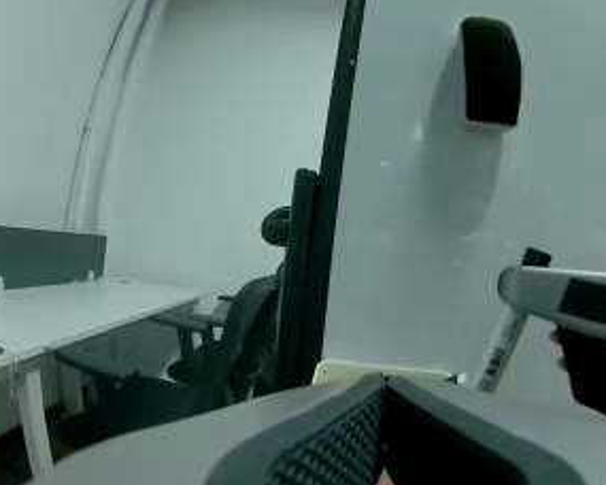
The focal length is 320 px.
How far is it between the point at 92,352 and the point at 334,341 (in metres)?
0.858

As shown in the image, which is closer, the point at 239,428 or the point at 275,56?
the point at 239,428

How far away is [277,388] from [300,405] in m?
0.210

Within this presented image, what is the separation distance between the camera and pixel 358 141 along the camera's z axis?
0.283 metres

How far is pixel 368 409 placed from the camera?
92 mm

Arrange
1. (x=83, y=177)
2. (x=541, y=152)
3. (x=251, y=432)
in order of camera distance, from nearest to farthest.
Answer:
1. (x=251, y=432)
2. (x=541, y=152)
3. (x=83, y=177)

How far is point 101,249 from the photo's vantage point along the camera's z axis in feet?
5.851

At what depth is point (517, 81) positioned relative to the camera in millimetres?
227

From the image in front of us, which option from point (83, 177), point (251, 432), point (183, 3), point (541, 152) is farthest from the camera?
point (183, 3)

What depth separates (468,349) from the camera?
0.863ft

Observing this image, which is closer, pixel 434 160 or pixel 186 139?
pixel 434 160

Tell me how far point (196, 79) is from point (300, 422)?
2.206 meters

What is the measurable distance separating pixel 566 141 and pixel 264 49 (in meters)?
1.984

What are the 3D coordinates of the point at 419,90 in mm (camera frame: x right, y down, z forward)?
(108, -147, 273)

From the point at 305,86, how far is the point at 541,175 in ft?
5.781

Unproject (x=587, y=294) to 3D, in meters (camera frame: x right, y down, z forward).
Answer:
(0.136, 0.029, 0.117)

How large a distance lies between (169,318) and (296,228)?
1.268 meters

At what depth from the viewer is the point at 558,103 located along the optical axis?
9.78 inches

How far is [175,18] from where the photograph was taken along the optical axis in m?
1.933

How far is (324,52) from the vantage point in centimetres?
176.1

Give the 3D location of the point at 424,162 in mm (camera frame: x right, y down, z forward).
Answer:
(109, -73, 272)

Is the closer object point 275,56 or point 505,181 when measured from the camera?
point 505,181

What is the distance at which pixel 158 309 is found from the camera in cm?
139.1
